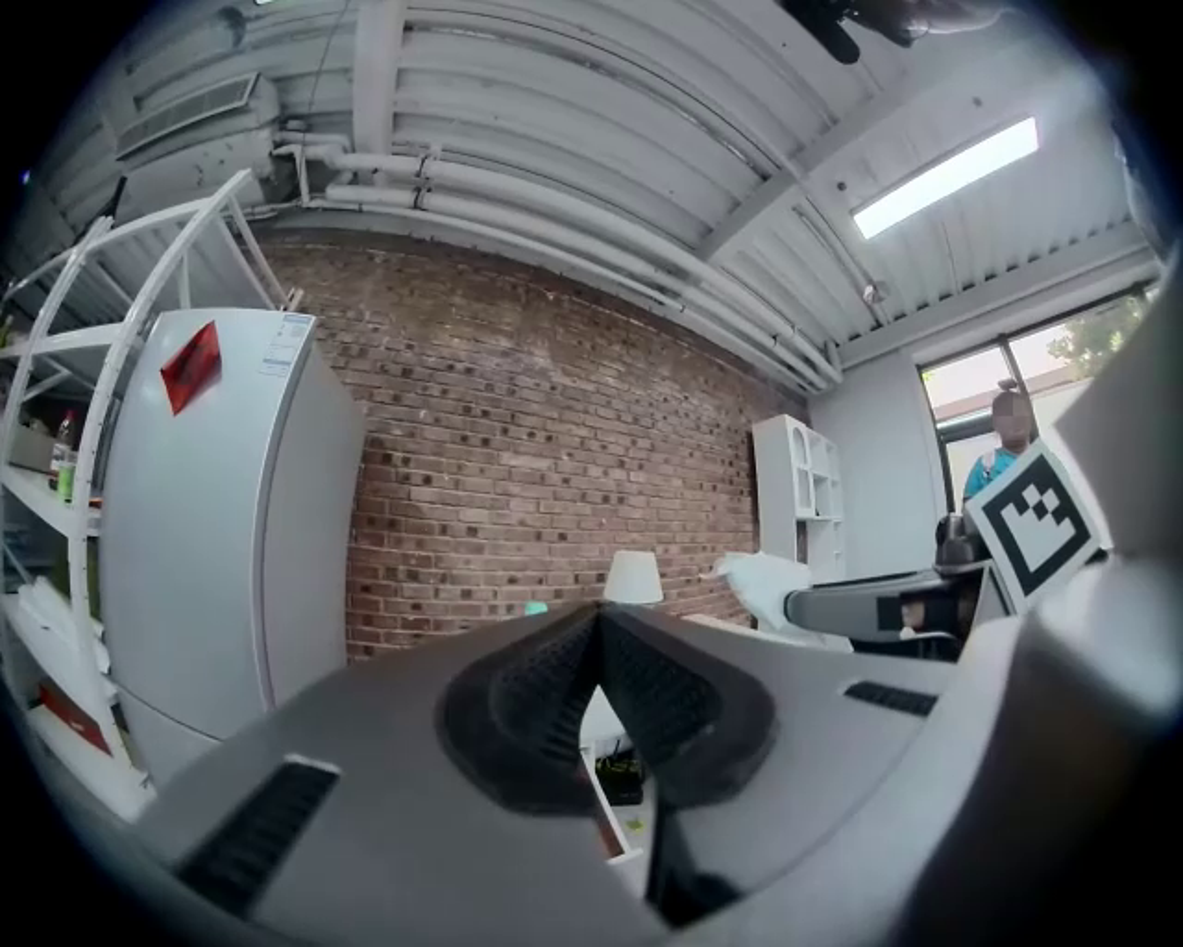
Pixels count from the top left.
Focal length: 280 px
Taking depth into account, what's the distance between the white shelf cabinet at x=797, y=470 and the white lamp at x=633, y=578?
136.4 centimetres

